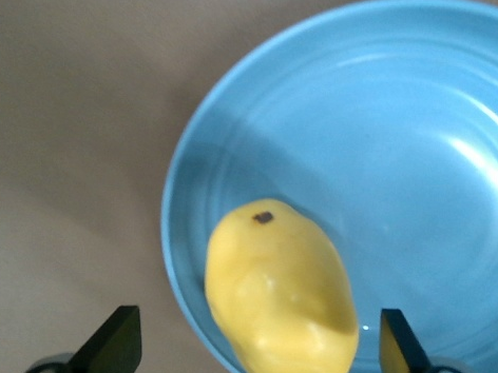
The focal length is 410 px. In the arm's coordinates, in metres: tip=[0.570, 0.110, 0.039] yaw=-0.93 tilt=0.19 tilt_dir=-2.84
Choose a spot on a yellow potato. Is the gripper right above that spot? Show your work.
Yellow potato: pixel (283, 299)
Spot straight below the gripper: (263, 317)
Gap right in the picture ~ 0.009 m
Gap up in the picture ~ 0.021 m
Picture right, in the arm's axes = (cos(yaw), sin(yaw)) = (cos(-0.93), sin(-0.93)) = (0.598, -0.802)
Picture up, in the arm's axes = (-sin(yaw), cos(yaw)) = (0.802, 0.598)
Move = gap right * picture right + gap up * picture up = 0.009 * (0.598, -0.802) + 0.021 * (0.802, 0.598) = (0.022, 0.005) m
Goal = tip + move = (0.570, 0.110) + (0.022, 0.005) = (0.592, 0.115) m
Distance to move = sqrt(0.022**2 + 0.005**2) = 0.023 m
Lined up (within 0.02 m)? 0.023 >= 0.02, so no
